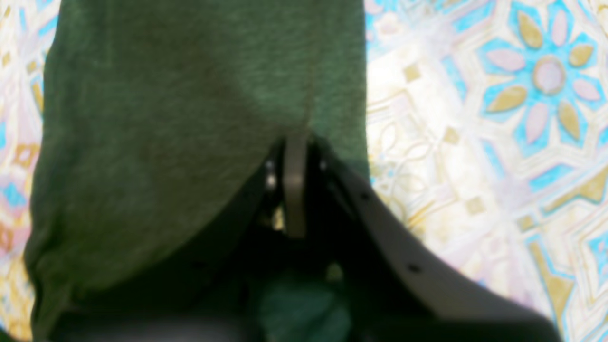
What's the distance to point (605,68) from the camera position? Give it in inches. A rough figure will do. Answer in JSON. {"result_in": 4}
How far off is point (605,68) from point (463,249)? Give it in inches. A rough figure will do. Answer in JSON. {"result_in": 3}
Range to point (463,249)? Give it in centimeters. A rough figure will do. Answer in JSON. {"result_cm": 11}
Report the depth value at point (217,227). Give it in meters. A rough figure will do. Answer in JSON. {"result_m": 0.07}
